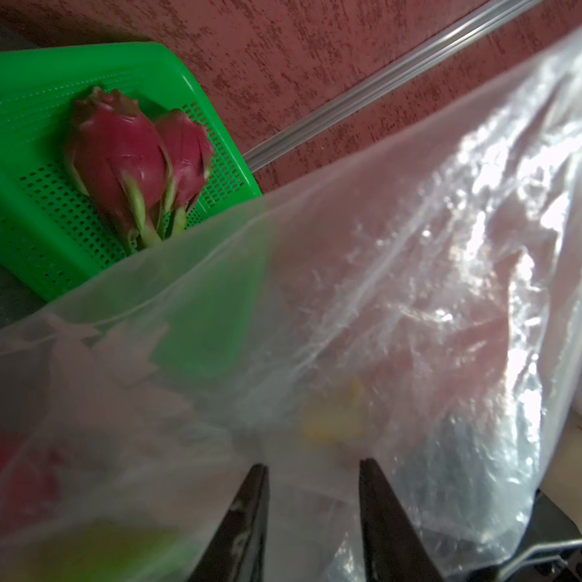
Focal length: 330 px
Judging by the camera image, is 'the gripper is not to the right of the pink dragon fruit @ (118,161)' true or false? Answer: false
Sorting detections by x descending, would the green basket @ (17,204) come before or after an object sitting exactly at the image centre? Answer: after
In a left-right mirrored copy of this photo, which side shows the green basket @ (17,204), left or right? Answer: right
